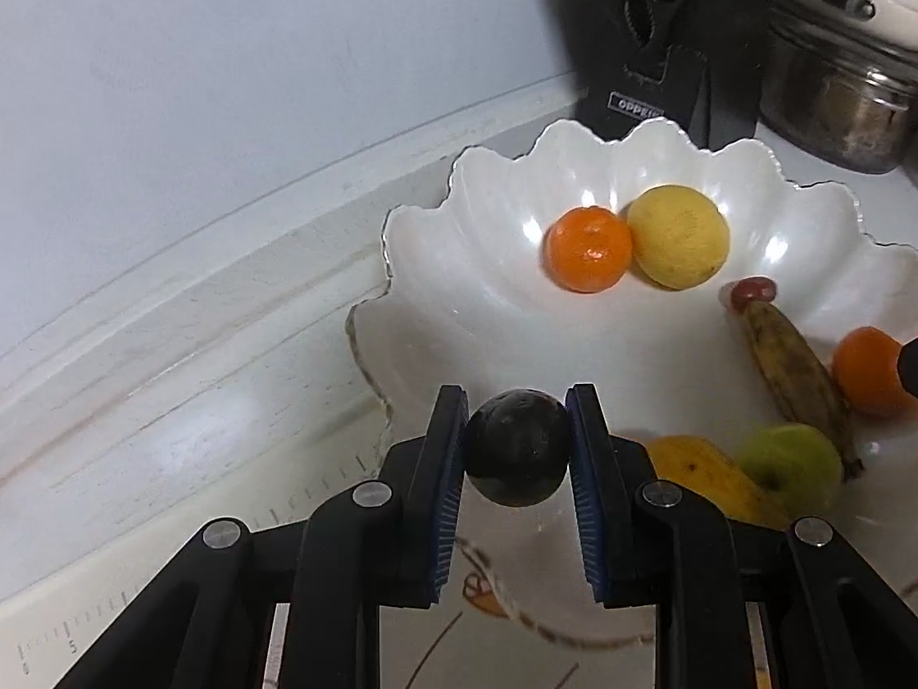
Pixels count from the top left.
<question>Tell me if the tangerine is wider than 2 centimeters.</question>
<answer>yes</answer>
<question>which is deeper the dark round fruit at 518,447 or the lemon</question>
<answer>the lemon</answer>
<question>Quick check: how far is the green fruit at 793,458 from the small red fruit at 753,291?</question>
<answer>11.7 centimeters</answer>
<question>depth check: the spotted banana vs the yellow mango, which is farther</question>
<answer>the spotted banana</answer>
